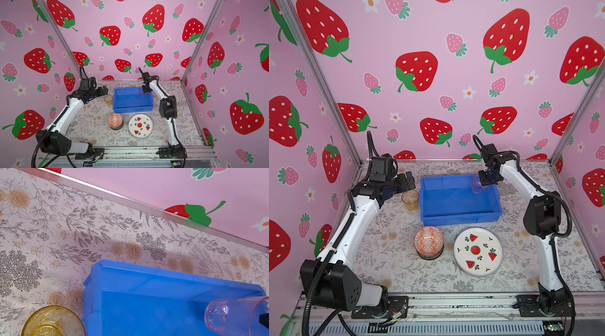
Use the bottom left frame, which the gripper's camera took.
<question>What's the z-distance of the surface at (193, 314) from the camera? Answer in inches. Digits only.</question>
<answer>18.2</answer>
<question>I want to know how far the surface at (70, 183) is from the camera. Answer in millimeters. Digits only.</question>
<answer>441</answer>
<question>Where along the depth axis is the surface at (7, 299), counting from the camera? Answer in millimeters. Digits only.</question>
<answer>275</answer>
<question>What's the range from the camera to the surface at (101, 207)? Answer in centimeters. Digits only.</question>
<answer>45.9</answer>
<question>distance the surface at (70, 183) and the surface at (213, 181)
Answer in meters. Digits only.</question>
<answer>0.323</answer>
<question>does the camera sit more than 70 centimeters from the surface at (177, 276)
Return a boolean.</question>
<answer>False</answer>
